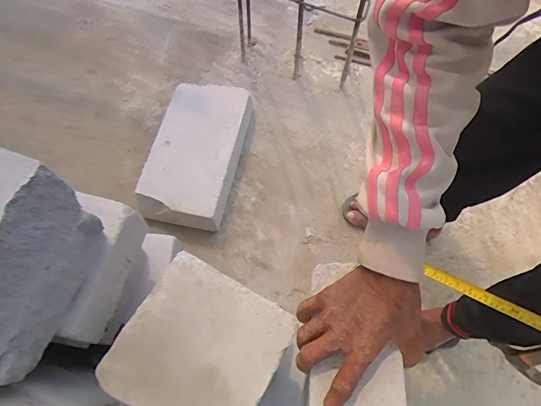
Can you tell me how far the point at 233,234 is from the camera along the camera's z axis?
0.990 metres

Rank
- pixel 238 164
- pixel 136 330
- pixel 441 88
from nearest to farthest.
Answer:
pixel 441 88
pixel 136 330
pixel 238 164

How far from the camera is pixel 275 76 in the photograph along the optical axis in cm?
118.1

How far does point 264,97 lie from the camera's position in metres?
1.141

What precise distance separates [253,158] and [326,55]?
44.6 centimetres

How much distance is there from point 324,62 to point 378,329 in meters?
1.023

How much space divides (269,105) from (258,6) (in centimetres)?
40.3

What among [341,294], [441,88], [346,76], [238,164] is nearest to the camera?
[441,88]

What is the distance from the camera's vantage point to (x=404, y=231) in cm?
36.4

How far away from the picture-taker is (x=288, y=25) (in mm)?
1289

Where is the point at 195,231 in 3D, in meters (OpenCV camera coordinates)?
(-0.184, 0.071, 0.979)

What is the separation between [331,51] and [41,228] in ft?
3.490

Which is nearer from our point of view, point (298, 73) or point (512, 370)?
point (512, 370)

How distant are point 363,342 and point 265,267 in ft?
1.940

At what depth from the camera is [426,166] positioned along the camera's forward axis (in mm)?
353

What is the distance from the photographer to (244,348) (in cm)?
51.8

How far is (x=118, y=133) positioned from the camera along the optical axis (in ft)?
3.458

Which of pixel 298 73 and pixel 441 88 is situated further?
pixel 298 73

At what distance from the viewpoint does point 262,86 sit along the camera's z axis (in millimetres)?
1159

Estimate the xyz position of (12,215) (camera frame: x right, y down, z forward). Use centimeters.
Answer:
(-24.2, 1.1, 38.2)

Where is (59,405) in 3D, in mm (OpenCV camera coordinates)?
(-260, 250, 499)

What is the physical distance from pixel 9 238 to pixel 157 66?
0.888 meters

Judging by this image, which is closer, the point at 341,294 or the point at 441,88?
the point at 441,88
